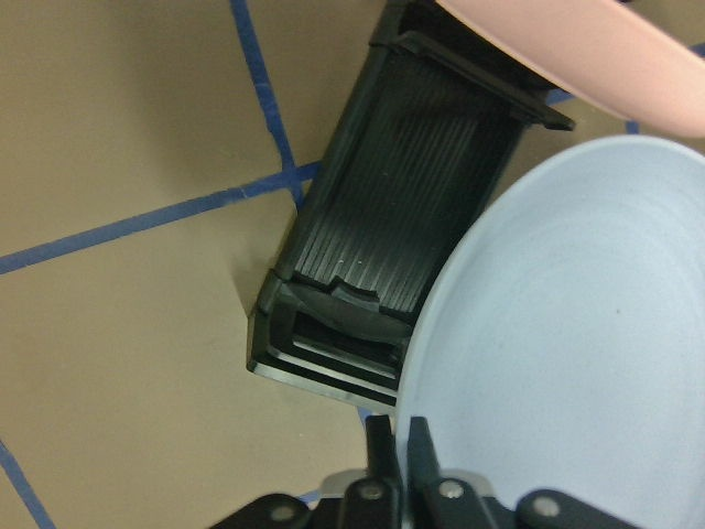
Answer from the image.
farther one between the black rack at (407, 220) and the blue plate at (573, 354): the black rack
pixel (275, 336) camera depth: 297 mm
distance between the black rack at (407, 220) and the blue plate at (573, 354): 163 mm
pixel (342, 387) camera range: 292 mm
